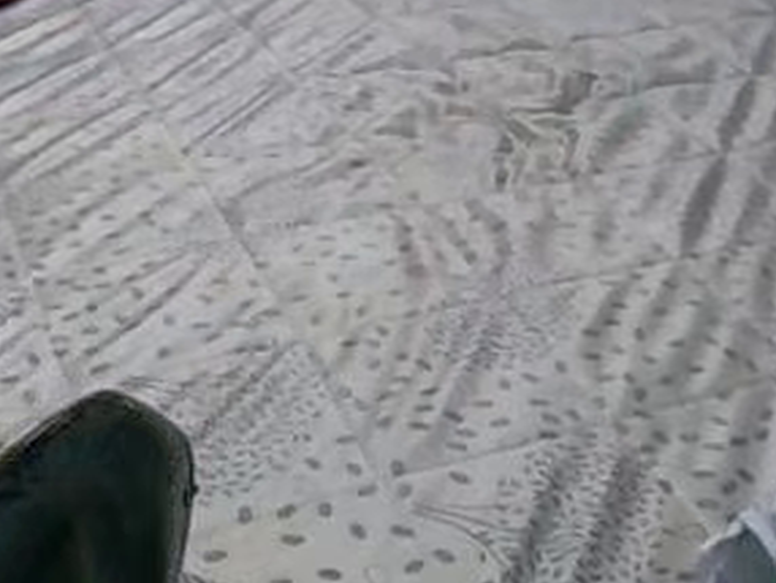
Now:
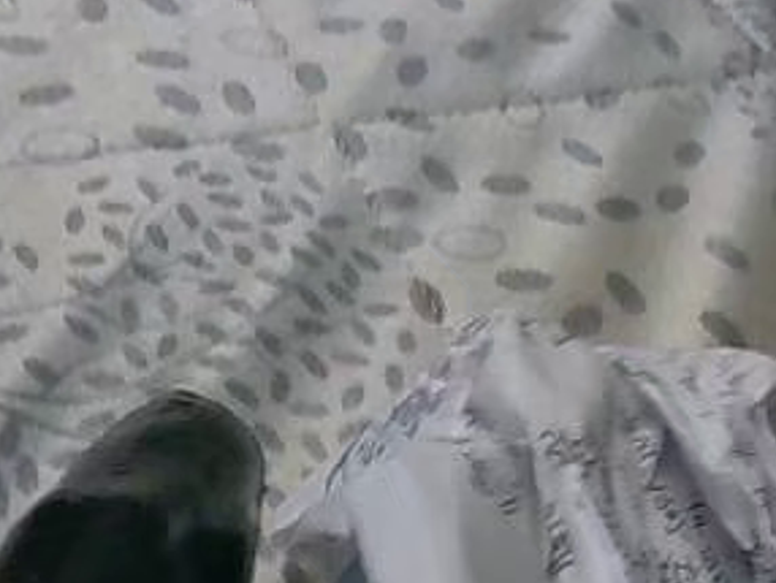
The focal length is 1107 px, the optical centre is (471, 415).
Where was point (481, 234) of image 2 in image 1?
[682, 458]
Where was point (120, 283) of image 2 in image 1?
[550, 490]
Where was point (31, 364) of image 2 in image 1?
[529, 520]
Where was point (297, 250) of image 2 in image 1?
[611, 472]
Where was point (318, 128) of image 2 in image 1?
[608, 423]
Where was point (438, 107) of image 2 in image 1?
[654, 407]
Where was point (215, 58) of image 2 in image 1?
[559, 399]
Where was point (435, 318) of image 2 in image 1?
[669, 492]
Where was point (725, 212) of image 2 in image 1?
out of view
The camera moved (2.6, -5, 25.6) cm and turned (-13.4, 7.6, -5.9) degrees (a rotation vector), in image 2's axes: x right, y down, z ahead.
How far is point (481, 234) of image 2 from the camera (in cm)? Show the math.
In image 1: (682, 458)
Lens distortion: small
Without the rotation = (682, 458) rotated by (13.4, -7.6, 5.9) degrees = (542, 212)
Shift in x = 542 − 481 = 61 px
Pixels from centre = 542 − 471 = 71 px
Depth = (focal length × move right − pixels from centre × move ahead) / shift = (1107 × 2.6 − 71 × 25.6) / 61 = (2878.2 − 1817.6) / 61 = 1060.6 / 61 = 17.4 cm
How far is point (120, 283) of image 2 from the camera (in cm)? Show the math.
In image 1: (550, 490)
Lens distortion: small
Without the rotation = (550, 490) rotated by (13.4, -7.6, 5.9) degrees = (408, 230)
Shift in x = 408 − 120 = 288 px
Pixels from centre = 408 − 471 = -63 px
Depth = (focal length × move right − pixels from centre × move ahead) / shift = (1107 × 2.6 − (-63) × 25.6) / 288 = (2878.2 − (-1612.8)) / 288 = 4491 / 288 = 15.6 cm
